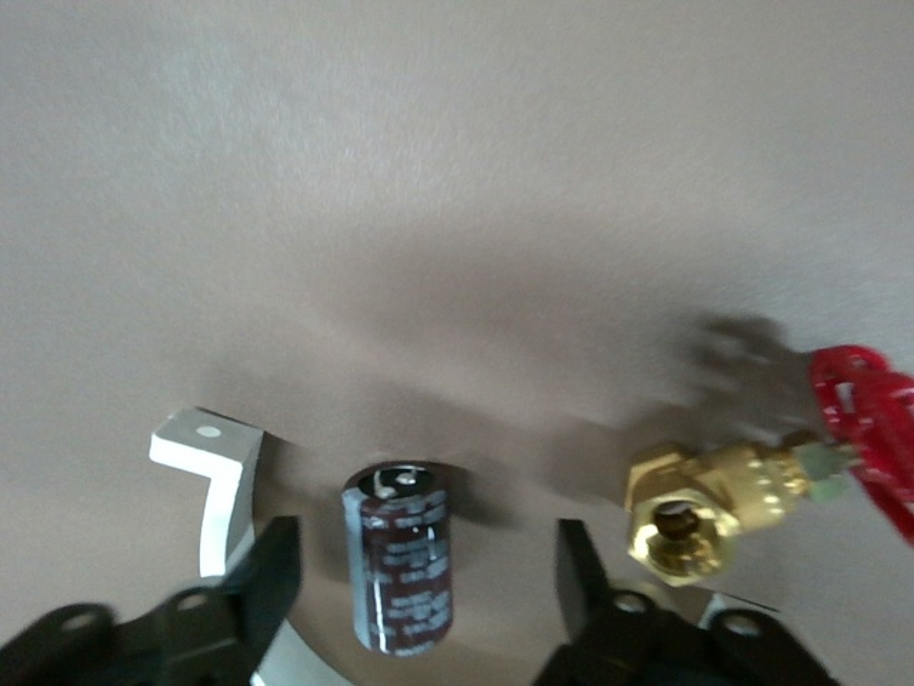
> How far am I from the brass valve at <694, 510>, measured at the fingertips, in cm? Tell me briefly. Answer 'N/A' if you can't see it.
approx 7.7cm
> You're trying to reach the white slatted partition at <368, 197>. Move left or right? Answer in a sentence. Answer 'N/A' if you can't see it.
N/A
